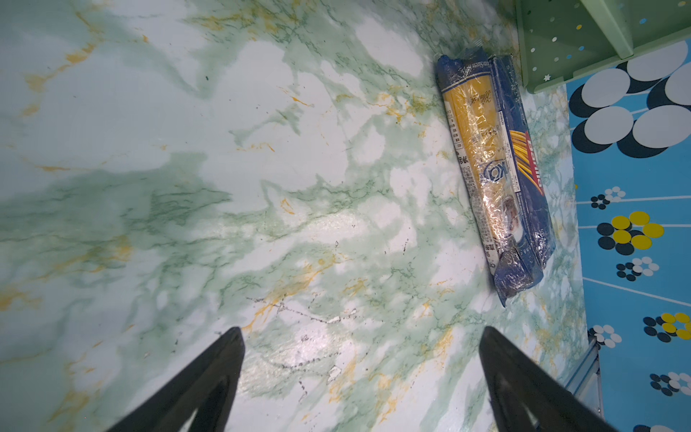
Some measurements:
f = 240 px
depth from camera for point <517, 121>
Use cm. Approx. 29.6 centimetres
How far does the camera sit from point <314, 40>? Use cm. Approx. 18.4 centimetres
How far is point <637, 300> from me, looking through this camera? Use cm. Approx. 51.4 centimetres
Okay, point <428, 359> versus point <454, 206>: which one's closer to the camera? Point <428, 359>
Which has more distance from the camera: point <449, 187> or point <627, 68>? Point <627, 68>
